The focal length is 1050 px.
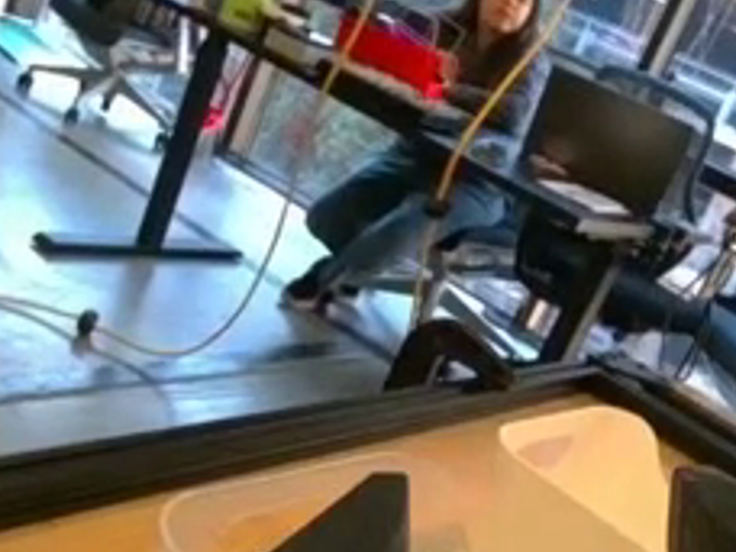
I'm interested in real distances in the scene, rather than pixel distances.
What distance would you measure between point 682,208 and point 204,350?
1275mm

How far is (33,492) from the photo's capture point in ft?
1.322

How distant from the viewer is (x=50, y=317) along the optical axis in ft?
8.575

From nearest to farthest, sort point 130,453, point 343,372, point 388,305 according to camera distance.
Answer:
point 130,453
point 343,372
point 388,305

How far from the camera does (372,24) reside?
99.51 inches

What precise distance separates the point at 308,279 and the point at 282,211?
713 mm

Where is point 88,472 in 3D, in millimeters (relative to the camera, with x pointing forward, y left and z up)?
(423, 112, -80)

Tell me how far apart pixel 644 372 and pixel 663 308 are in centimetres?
170.3

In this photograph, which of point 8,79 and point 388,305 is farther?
point 8,79

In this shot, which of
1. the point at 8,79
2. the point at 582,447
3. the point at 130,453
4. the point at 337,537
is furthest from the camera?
the point at 8,79

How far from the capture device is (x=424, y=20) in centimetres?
274.8

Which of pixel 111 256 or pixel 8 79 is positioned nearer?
pixel 111 256

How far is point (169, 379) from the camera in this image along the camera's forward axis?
8.396 ft

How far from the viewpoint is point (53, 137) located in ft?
13.010

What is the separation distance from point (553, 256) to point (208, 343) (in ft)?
3.117

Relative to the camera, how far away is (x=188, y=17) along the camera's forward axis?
8.309 ft

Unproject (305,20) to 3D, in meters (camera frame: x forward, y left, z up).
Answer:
(2.642, 0.153, 0.631)

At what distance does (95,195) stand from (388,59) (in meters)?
1.429

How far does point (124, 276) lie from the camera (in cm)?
304.5

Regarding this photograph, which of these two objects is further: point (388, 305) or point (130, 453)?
point (388, 305)

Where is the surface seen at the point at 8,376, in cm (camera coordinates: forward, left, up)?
(231.0, 78.3, -22.1)

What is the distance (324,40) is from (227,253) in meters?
1.080

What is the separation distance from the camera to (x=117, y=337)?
2.658m
